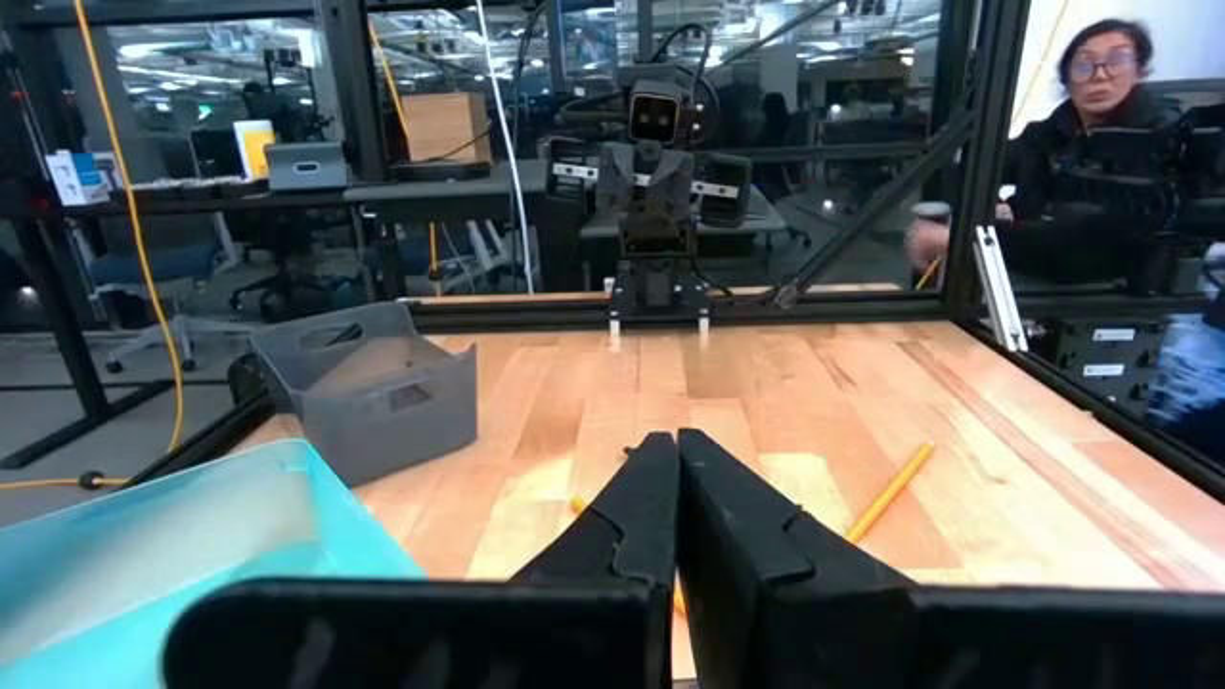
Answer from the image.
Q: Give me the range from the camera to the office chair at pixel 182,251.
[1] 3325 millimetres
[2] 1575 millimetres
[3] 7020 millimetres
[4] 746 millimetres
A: 1
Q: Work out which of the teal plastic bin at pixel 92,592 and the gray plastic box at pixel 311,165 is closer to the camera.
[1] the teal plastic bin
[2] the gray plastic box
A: 1
